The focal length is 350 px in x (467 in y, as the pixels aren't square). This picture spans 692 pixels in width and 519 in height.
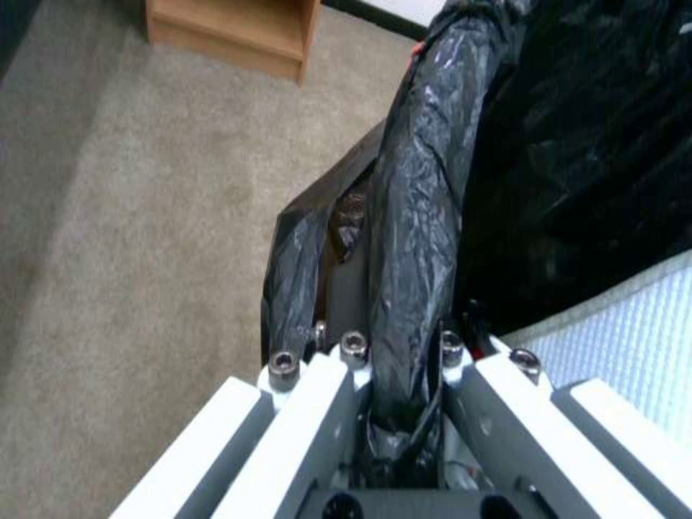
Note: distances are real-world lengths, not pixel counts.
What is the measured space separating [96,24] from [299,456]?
102.3 centimetres

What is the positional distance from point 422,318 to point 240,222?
0.680m

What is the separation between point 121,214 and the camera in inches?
25.27

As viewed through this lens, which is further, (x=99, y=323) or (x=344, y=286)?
(x=99, y=323)

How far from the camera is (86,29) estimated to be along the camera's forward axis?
2.596ft

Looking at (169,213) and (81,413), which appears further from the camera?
(169,213)

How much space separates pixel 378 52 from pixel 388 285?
1258 millimetres

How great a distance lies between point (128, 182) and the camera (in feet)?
2.211

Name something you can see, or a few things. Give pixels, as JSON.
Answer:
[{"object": "black bag", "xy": [410, 238]}]

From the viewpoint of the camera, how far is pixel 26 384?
19.28 inches

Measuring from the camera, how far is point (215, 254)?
67.7cm

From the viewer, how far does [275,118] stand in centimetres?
90.0

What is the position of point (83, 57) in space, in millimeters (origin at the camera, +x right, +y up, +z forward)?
(-564, 319, 757)

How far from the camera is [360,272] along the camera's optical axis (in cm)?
11.5

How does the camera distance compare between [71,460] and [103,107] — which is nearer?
[71,460]

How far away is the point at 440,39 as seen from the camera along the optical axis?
12.2cm

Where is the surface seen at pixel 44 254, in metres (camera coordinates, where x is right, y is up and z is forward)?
(-0.486, 0.001, 0.566)
